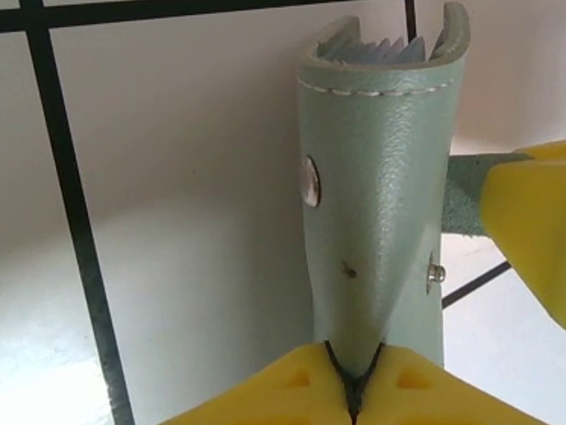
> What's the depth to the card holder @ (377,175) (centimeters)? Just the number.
8.5
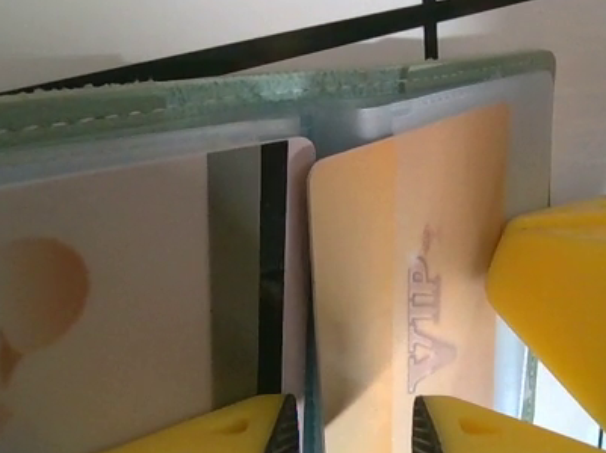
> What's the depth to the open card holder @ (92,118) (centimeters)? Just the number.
7.2
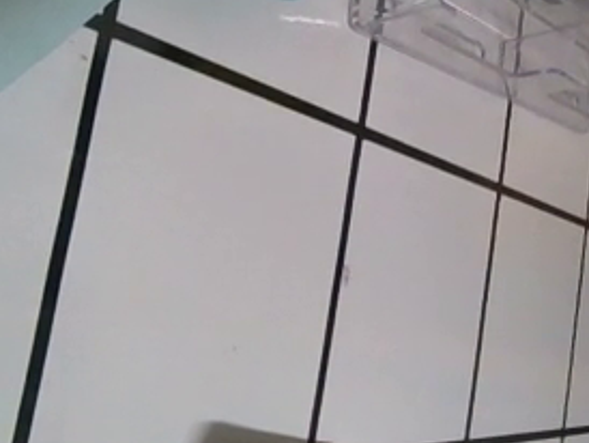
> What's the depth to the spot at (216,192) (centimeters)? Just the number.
21.6
